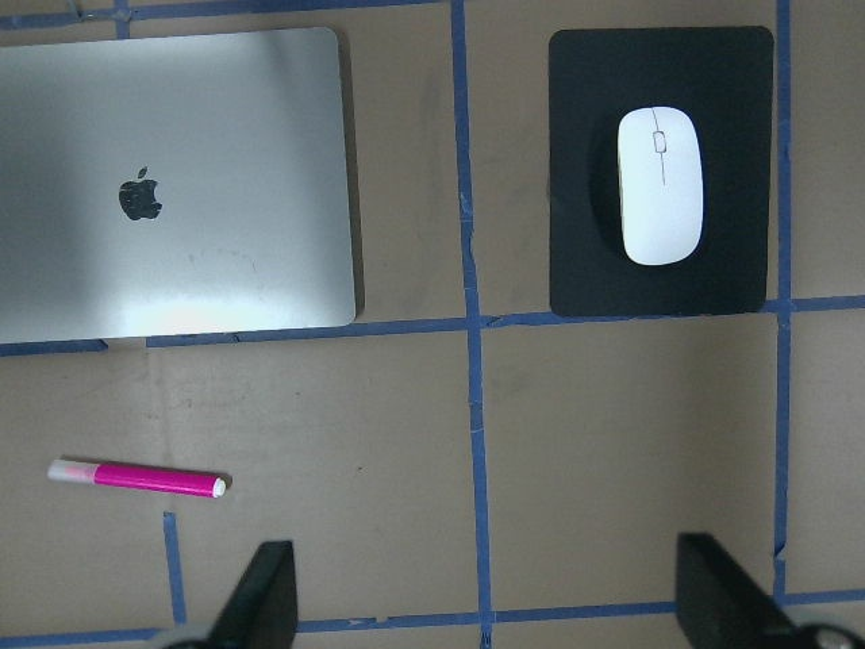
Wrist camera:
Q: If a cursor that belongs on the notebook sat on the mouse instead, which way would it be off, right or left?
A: right
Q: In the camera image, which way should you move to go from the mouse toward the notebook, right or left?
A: left
